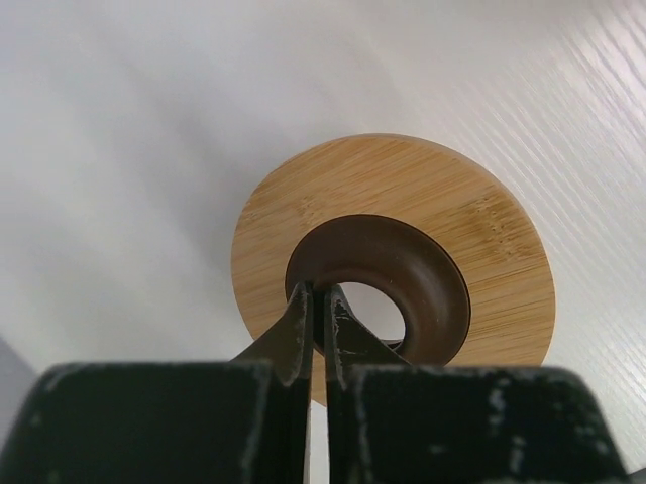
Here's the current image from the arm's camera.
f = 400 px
Give me the depth of point 512,333. -> 13.2 cm, roughly.
Which one is closer up, point 446,91 or point 234,352? -> Point 446,91 is closer.
What's the length of the vector from point 234,352 to point 0,305? -> Around 18.3 cm, point to point.
Distance of point 495,224 from the lens? -> Its depth is about 12.1 cm.
